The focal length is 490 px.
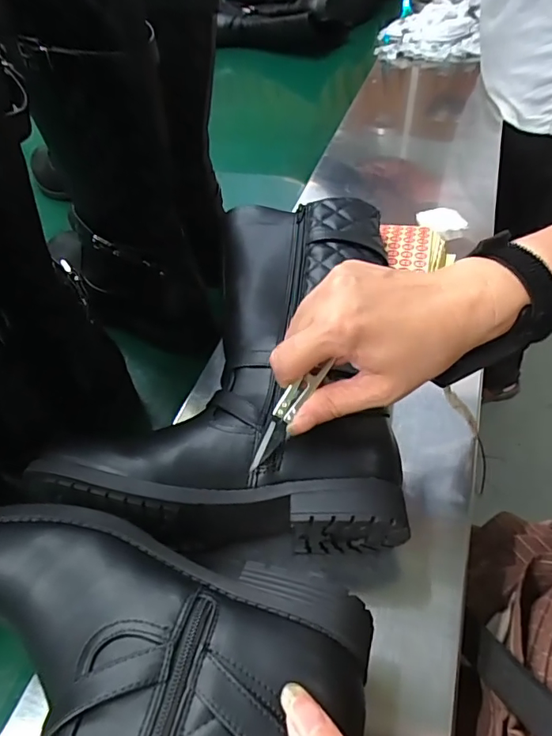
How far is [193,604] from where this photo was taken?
9.44 inches

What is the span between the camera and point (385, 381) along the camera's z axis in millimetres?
269

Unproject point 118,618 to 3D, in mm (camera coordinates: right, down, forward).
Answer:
(-75, 119, 232)

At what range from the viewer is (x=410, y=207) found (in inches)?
43.71

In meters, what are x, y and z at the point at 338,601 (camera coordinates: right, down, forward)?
(0.032, 0.120, 0.251)

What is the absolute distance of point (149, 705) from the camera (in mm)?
205

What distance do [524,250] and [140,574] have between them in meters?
0.281

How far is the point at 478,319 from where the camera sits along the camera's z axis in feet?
0.884

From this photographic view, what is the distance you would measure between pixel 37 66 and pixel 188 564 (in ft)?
1.073

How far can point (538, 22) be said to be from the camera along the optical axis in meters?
0.674

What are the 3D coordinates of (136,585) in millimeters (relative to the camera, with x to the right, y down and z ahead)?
(-71, 110, 247)

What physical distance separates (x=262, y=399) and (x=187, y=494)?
8.2 cm

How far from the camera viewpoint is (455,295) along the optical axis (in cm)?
27.2

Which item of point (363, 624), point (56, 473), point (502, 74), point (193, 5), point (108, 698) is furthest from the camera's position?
point (502, 74)

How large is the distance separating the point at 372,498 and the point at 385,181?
3.068 feet

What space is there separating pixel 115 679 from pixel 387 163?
1.064m

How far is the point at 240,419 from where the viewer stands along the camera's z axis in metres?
0.314

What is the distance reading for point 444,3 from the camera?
100.8 cm

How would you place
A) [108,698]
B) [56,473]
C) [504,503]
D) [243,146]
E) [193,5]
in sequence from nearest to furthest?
[108,698] → [56,473] → [193,5] → [504,503] → [243,146]

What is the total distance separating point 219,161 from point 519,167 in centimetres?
84.0

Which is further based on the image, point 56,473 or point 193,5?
point 193,5

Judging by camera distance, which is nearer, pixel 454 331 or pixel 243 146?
pixel 454 331
